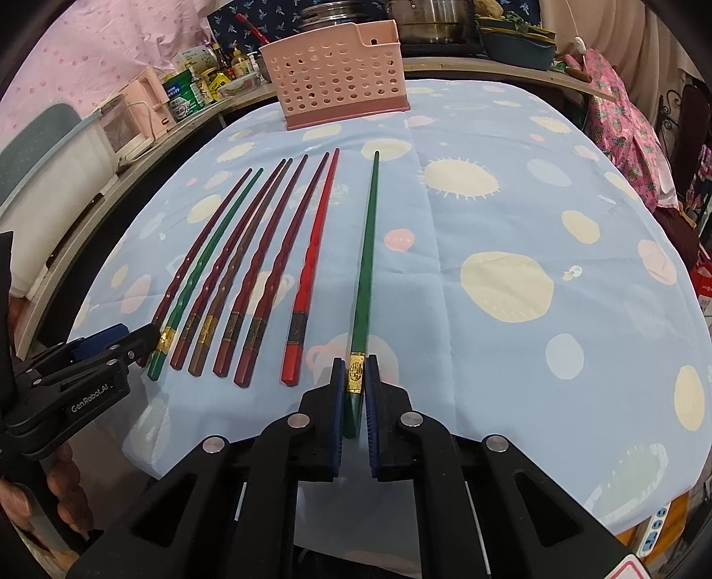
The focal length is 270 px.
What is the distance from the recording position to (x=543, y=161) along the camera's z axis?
0.20 m

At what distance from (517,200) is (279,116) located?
44.8 centimetres

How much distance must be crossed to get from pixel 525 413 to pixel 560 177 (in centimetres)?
21.2

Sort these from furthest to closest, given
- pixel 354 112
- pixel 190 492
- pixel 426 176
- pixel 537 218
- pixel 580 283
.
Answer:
pixel 354 112, pixel 426 176, pixel 537 218, pixel 580 283, pixel 190 492

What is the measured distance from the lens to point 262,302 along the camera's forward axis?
0.16 m

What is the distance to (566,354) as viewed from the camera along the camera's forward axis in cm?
10.6

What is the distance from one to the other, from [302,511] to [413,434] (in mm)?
72

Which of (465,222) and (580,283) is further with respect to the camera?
(465,222)

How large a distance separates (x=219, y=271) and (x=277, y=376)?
0.10 m

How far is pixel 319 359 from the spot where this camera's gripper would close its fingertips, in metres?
0.02

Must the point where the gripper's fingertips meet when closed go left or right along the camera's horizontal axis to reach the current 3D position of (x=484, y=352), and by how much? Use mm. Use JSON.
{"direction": "right", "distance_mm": 58}

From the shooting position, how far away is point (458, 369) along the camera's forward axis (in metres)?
0.12

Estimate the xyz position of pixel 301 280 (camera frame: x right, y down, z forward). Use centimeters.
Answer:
(-3.4, -1.1, 16.3)

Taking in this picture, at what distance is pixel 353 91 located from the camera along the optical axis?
0.29 m

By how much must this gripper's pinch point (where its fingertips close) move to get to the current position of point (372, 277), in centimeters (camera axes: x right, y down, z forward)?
(0.7, -4.9, 2.7)

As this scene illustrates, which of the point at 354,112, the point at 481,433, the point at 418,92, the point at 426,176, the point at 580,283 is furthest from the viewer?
the point at 418,92

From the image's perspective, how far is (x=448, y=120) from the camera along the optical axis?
0.893ft

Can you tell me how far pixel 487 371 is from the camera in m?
0.11

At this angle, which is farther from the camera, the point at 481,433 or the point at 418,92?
the point at 418,92

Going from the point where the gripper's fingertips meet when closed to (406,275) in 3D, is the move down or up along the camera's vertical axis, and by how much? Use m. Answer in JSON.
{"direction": "up", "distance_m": 0.049}

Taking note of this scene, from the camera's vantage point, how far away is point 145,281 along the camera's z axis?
0.21 metres

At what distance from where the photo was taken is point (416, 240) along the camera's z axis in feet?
0.55

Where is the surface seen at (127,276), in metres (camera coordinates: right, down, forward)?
(-0.256, -0.025, 0.226)

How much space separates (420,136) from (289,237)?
18.5cm

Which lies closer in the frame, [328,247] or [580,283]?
[580,283]

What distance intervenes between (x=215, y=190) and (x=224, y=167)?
0.211 feet

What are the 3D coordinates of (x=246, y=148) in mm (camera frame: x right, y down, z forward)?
(-162, -220, 335)
